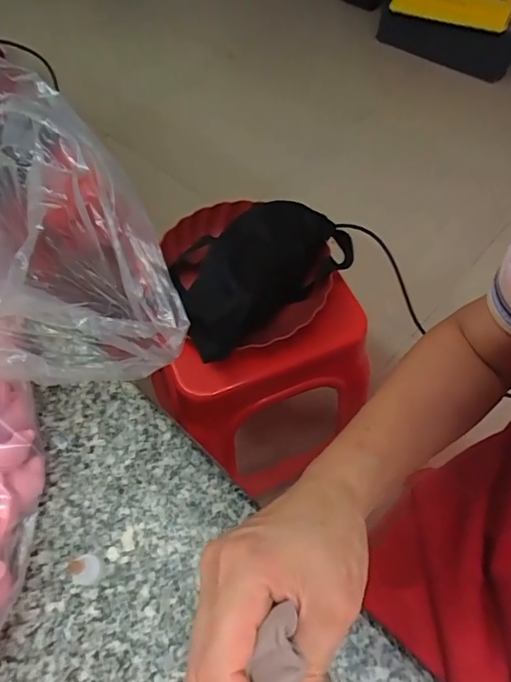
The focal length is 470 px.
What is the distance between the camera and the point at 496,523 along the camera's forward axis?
351 millimetres

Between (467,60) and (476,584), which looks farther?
(467,60)

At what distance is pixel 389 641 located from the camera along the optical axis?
25.7cm

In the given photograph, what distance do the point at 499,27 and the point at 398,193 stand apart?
619mm

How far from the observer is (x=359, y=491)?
243 mm

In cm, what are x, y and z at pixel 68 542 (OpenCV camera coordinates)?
(-11.1, 11.9, 28.5)

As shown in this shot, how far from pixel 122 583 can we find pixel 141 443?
81 mm

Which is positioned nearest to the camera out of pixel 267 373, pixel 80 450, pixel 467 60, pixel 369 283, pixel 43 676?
pixel 43 676

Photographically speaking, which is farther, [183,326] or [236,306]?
[236,306]

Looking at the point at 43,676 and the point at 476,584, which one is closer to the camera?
the point at 43,676

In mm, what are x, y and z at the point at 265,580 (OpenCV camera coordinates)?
(4, 98, 197)

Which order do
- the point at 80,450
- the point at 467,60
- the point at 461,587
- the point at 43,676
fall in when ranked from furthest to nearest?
the point at 467,60, the point at 461,587, the point at 80,450, the point at 43,676

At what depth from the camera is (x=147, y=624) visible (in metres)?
0.263

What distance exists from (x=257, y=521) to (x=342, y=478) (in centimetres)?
5.3

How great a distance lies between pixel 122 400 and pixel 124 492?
0.205 ft

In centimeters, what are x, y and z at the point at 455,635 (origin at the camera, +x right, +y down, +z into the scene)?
(13.9, 20.5, 33.4)

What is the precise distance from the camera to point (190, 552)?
11.03 inches

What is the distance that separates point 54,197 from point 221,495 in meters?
0.211

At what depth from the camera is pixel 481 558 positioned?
0.348 metres

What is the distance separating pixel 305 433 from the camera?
105.8cm

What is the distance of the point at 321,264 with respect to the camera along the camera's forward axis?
0.634 m

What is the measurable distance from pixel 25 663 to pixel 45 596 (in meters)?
0.031

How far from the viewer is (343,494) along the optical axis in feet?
0.769
